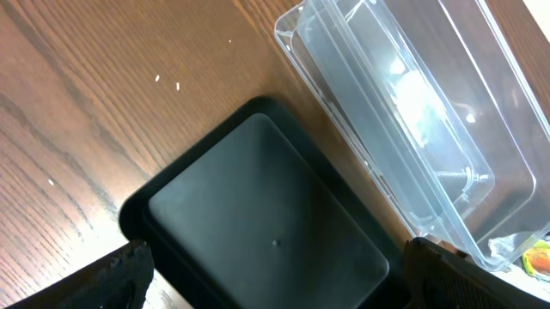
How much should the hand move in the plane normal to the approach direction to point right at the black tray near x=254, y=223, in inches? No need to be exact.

1 left and 5 down

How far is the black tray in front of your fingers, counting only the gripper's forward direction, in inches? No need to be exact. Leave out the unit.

7

